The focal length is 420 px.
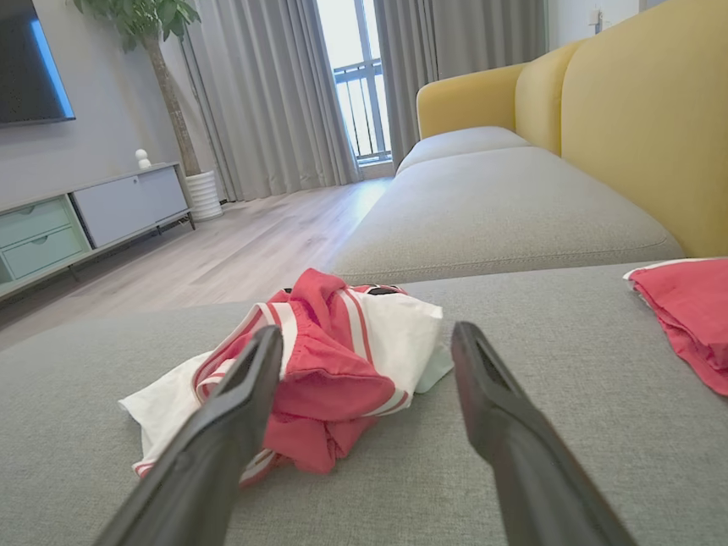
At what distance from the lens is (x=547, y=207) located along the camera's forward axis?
73.8 centimetres

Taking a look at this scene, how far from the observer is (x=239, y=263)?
212.6 cm

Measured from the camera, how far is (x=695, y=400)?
0.237 metres

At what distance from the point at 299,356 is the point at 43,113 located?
3.000 m

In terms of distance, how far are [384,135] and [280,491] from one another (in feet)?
12.802

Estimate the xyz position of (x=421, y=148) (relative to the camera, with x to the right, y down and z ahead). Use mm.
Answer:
(295, -633, 2183)

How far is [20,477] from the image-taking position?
0.283 metres

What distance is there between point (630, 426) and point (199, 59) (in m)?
4.430

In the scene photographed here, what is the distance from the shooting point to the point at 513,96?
8.467 ft

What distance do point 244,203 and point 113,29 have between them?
158.0cm

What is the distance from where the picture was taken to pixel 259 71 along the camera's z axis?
3777mm

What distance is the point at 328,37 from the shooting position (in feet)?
12.156

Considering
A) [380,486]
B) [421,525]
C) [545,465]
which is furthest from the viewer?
[380,486]

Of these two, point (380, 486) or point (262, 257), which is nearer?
point (380, 486)

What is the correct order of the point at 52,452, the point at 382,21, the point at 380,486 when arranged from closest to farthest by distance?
the point at 380,486, the point at 52,452, the point at 382,21

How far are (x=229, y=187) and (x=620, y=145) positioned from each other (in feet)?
12.595

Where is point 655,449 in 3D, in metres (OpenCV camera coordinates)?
(0.154, 0.093, 0.211)

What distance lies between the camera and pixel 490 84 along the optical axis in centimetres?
260.5

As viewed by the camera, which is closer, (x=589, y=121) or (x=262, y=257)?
(x=589, y=121)

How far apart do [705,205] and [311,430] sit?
64.5 cm

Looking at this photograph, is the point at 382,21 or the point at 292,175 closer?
the point at 382,21

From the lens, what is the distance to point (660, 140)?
0.712 m

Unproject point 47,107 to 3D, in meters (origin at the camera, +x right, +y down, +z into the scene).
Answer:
(-1.848, -0.966, 2.439)
